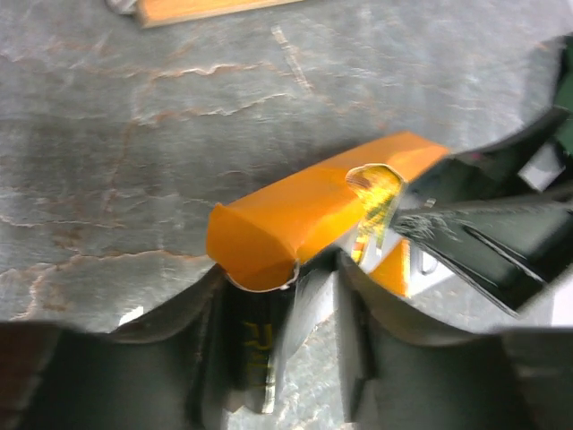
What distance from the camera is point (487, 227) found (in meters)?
0.183

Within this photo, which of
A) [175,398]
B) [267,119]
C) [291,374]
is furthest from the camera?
[291,374]

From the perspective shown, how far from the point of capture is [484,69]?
0.398 metres

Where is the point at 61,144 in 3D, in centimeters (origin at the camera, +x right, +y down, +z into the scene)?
(-9.2, -2.9, 13.9)

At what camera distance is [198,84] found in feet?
0.576

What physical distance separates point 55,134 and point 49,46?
0.034 metres

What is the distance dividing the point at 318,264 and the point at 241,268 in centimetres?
2.8

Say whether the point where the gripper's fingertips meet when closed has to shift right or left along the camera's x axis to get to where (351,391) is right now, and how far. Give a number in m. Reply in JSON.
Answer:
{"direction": "right", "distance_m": 0.018}

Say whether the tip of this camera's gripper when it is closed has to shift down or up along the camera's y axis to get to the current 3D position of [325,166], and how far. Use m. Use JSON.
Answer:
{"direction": "up", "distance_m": 0.044}

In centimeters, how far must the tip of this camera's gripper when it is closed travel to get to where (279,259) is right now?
3.8

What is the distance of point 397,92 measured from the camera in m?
0.287

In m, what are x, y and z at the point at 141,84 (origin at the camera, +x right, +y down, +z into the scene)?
(-0.068, -0.060, 0.157)

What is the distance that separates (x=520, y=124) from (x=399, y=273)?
0.388 meters

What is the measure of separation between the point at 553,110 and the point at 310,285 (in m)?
0.234

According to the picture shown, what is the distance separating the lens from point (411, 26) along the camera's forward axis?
0.971 ft

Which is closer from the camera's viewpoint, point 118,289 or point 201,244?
point 118,289

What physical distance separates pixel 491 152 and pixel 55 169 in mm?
265

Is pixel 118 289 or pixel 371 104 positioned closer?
pixel 118 289

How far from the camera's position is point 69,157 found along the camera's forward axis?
0.141 metres

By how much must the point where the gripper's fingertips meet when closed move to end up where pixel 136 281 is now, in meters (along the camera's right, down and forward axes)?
(-0.070, 0.012, 0.012)

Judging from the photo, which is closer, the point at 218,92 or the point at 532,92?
the point at 218,92

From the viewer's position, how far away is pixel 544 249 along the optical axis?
0.179 meters

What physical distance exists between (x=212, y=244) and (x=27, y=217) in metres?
0.077

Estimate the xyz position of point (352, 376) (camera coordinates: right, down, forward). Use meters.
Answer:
(0.016, 0.041, 0.090)

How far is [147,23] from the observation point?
0.146m

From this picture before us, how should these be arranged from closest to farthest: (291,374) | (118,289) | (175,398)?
1. (175,398)
2. (118,289)
3. (291,374)

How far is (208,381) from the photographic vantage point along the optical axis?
0.076 metres
